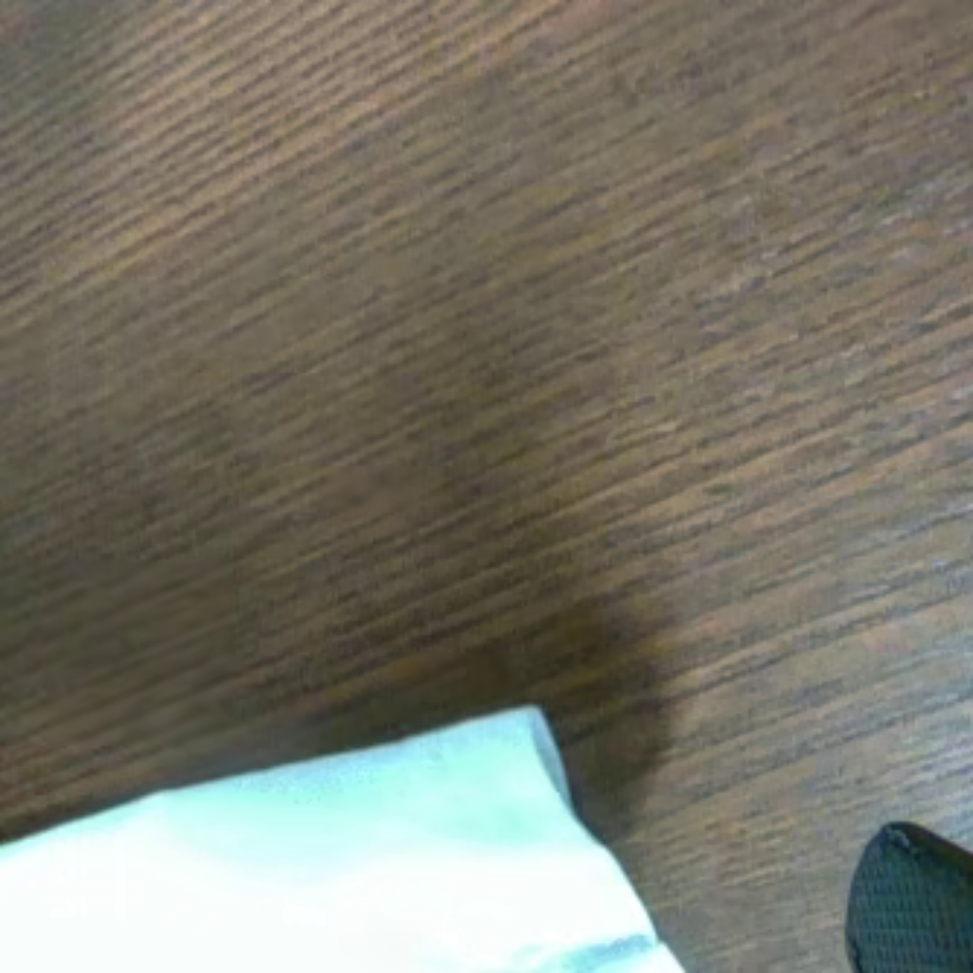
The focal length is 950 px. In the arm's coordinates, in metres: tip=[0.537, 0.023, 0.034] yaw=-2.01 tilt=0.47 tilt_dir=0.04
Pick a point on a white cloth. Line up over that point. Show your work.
White cloth: at (371, 898)
Spot straight below the gripper: (477, 762)
Error right in the image ≈ -0.016 m
Error up in the image ≈ -0.022 m
Image right, in the arm's axes = (cos(yaw), sin(yaw)) = (cos(-2.01), sin(-2.01)) = (-0.425, -0.905)
Image up, in the arm's axes = (-sin(yaw), cos(yaw)) = (0.905, -0.425)
Move = error right × image right + error up × image up = -0.016 × (-0.425, -0.905) + (-0.022) × (0.905, -0.425) = (-0.013, 0.024) m
New position = tip + move = (0.537, 0.023) + (-0.013, 0.024) = (0.524, 0.047) m
Length of the move = √((-0.013)² + 0.024²) = 0.027 m
Already lined up (within 0.02 m)? 0.027 ≥ 0.02, so no
